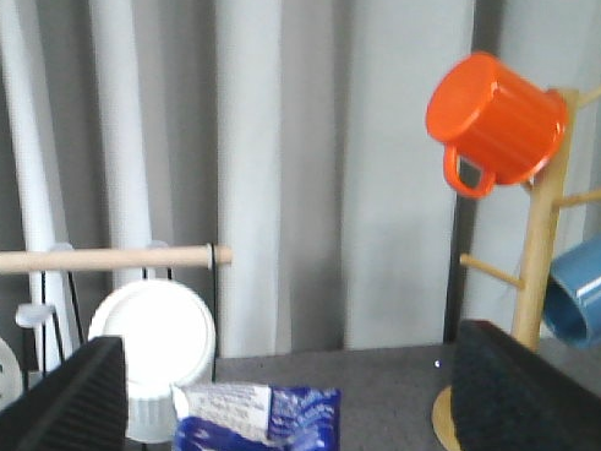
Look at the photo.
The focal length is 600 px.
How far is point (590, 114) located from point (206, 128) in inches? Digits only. 15.1
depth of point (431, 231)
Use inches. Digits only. 23.9
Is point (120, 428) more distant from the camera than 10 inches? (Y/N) N
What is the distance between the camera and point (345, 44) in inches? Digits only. 21.9
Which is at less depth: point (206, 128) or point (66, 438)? point (66, 438)
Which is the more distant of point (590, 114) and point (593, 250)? point (590, 114)
